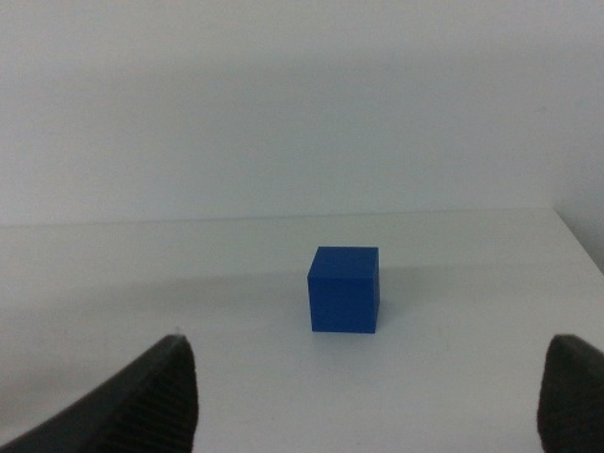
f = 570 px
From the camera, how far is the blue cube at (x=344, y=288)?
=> 42.5 cm
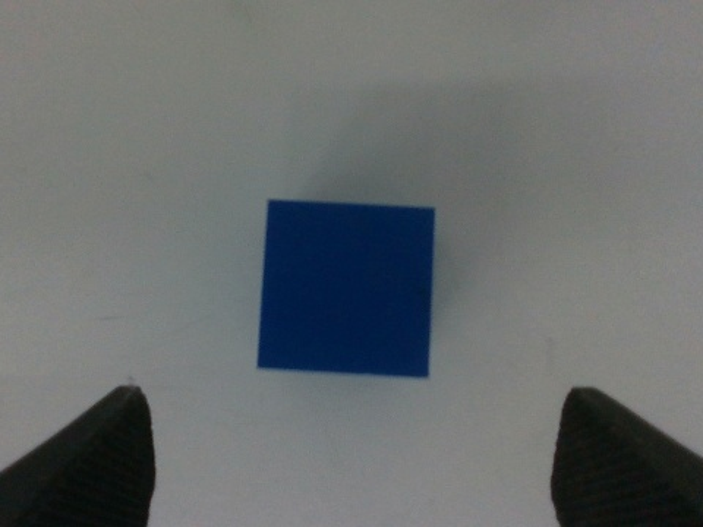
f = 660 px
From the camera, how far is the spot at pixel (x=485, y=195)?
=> 24.0 cm
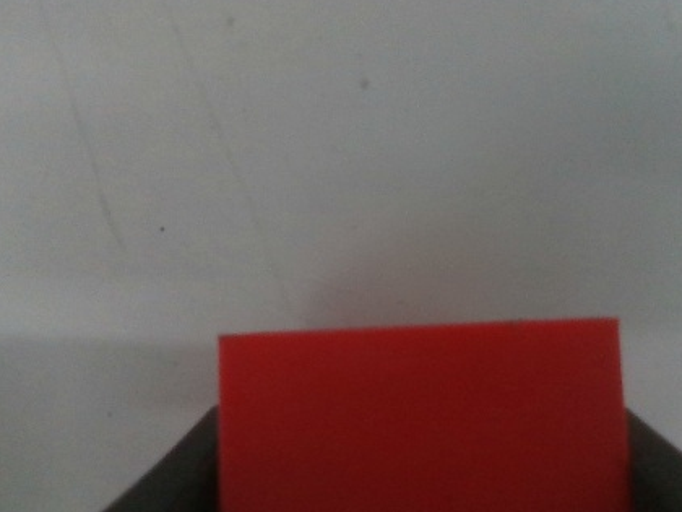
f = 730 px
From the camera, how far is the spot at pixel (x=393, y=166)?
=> 16.2 cm
